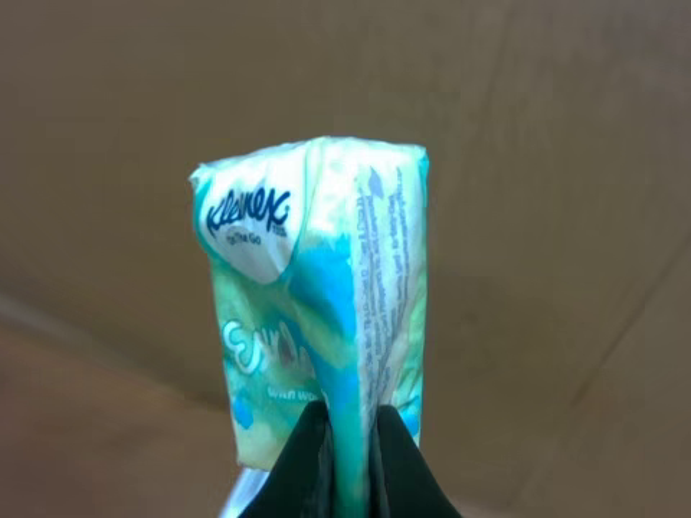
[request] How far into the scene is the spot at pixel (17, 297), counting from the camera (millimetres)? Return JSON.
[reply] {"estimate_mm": 602}
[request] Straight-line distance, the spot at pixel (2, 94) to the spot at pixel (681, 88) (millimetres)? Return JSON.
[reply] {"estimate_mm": 477}
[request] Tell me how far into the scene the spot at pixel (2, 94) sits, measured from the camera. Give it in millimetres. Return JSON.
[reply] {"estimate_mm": 390}
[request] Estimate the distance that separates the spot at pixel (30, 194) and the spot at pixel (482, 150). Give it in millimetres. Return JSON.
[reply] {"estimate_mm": 428}
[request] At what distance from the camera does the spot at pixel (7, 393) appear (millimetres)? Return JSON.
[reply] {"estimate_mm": 529}
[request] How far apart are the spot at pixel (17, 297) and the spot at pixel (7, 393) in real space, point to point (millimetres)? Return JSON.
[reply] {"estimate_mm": 130}
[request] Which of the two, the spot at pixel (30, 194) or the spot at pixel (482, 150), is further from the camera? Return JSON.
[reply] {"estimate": "spot at pixel (30, 194)"}
